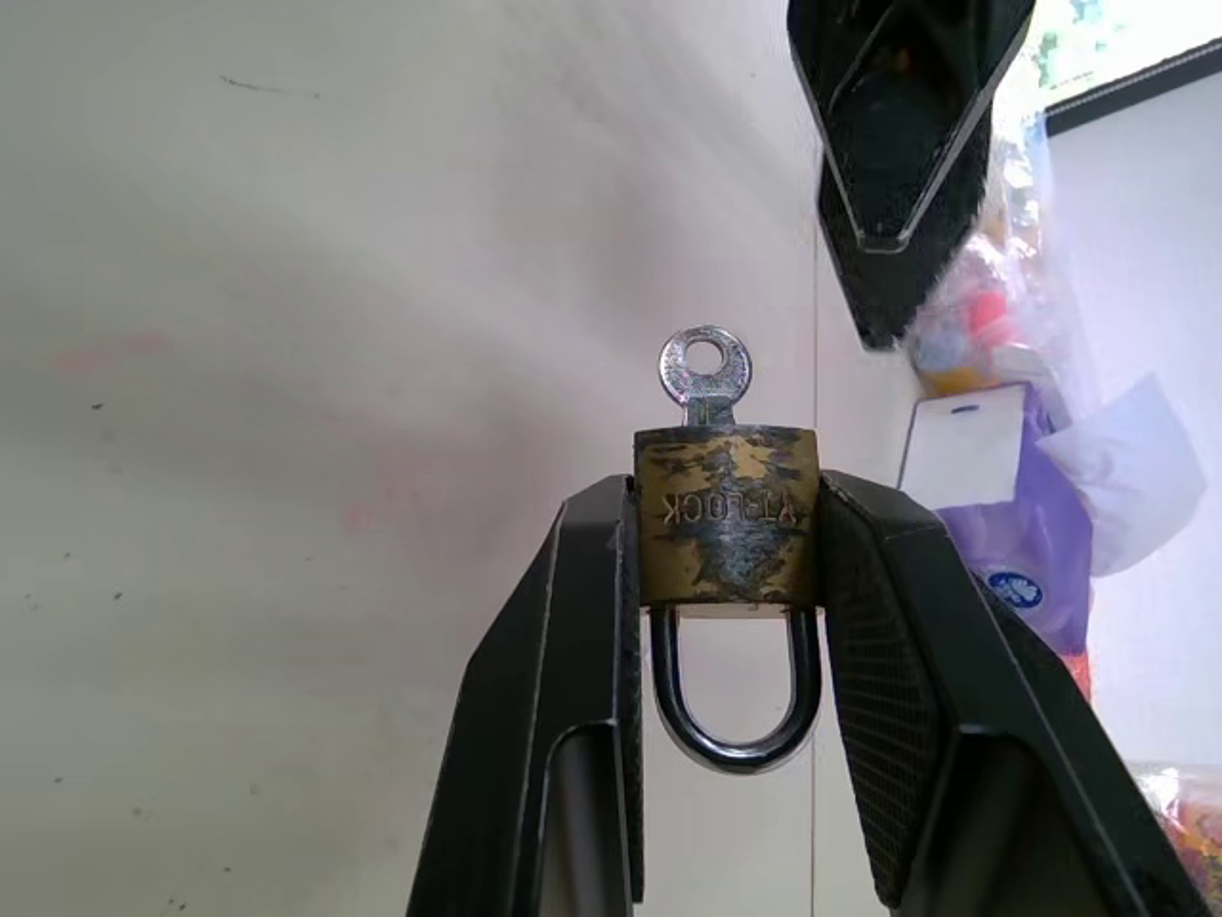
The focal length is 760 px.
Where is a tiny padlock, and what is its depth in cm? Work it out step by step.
Position in the image: (728, 491)
Endpoints: (726, 333), (726, 770)
Size in pixels = 770 - 333 = 437 px
Physical size ≈ 5.7 cm
Distance = focal length * physical size / size in pixels = 760 * 5.7 / 437 = 9.9 cm
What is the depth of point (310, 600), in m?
0.12
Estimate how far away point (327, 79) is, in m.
0.15
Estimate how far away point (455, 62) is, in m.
0.18
